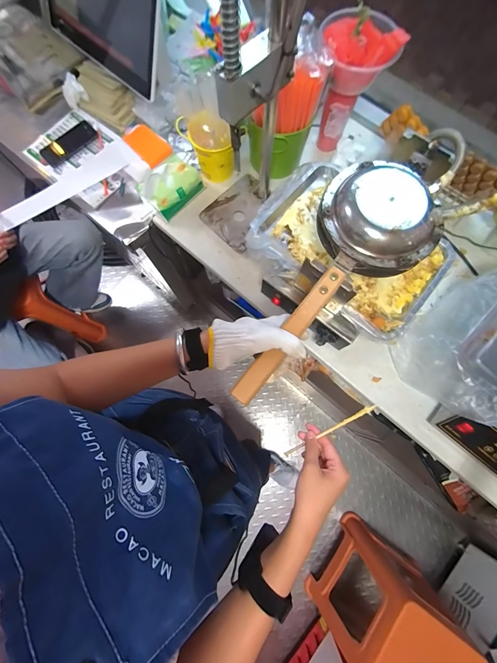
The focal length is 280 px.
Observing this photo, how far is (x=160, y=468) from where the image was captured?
12.26 inches

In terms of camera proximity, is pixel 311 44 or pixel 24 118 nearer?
pixel 311 44

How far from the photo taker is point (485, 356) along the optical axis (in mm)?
534

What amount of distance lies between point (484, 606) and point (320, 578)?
554 millimetres

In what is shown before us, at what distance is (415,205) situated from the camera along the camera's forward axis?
1.383 ft

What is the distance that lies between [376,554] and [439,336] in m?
0.958

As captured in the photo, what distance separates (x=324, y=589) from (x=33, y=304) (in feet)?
5.057

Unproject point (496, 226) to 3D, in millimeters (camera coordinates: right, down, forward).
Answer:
(613, -258, 691)

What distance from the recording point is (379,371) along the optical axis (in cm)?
62.1

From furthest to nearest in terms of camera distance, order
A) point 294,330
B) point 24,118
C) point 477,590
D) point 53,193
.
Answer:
point 477,590, point 24,118, point 53,193, point 294,330

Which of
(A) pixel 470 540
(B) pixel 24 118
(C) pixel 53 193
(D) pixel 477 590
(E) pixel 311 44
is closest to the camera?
(E) pixel 311 44

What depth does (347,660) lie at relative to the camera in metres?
0.843

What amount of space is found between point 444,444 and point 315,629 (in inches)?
42.09

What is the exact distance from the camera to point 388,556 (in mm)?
1031

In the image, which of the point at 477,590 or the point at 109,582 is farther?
the point at 477,590

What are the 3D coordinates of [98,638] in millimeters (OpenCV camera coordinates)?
(-95, 193, 176)

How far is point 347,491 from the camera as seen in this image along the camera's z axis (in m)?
1.295

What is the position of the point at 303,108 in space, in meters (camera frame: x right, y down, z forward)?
(0.108, -0.437, 0.548)

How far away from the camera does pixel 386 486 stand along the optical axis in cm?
130.1

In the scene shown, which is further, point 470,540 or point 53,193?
point 470,540

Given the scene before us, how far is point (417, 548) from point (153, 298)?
1.728 metres

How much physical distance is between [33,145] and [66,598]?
100.8 centimetres

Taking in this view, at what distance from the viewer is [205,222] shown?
68.7 centimetres
